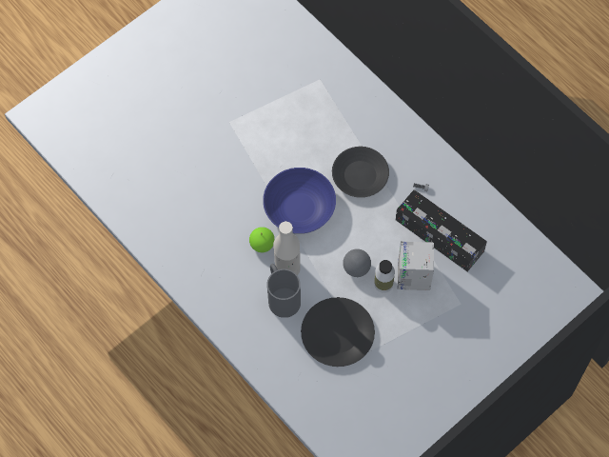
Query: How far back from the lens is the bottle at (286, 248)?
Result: 10.5 ft
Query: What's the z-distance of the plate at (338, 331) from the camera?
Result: 10.8 ft
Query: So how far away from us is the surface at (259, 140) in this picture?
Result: 11.5 ft
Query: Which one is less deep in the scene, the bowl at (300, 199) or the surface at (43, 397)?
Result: the bowl at (300, 199)
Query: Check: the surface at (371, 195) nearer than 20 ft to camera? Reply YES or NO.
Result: YES
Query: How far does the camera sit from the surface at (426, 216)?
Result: 11.0 ft
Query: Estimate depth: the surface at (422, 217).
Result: 11.0 ft
